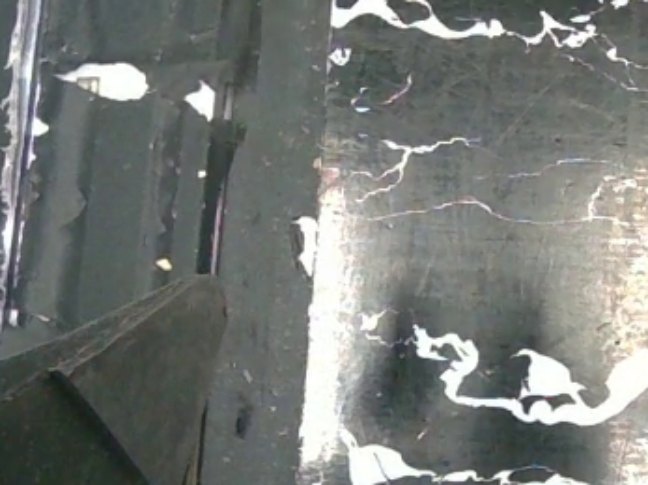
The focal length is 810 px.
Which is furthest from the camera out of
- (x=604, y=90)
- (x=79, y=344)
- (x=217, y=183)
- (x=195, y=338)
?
(x=217, y=183)

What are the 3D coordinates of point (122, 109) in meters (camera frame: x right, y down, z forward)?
(-0.067, -0.046, 0.292)

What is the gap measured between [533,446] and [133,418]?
6.67 inches

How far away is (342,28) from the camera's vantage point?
0.277 meters

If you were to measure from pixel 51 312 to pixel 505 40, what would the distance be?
176 millimetres

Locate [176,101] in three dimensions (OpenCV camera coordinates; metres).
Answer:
(-0.049, -0.049, 0.290)

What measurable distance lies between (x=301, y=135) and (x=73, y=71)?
0.082 metres

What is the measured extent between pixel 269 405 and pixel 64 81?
5.14 inches

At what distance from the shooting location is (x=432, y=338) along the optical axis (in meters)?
0.265

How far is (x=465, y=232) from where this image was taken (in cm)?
26.4

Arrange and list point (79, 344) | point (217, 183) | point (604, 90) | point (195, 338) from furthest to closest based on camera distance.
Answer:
1. point (217, 183)
2. point (604, 90)
3. point (195, 338)
4. point (79, 344)

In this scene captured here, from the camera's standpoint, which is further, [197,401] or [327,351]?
[327,351]

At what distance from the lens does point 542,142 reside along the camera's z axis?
0.261m

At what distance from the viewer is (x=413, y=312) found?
0.266 m

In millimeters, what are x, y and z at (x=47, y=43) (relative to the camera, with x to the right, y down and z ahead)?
(-92, -69, 297)

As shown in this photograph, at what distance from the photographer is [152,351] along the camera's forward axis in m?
0.127

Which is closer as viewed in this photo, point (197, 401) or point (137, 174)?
point (197, 401)

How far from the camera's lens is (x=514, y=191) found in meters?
0.262

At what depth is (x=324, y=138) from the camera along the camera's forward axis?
0.276 meters

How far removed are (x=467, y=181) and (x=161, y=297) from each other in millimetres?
150

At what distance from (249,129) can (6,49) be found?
0.087 meters

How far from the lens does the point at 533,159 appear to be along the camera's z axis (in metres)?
0.261

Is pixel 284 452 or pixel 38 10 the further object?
pixel 38 10
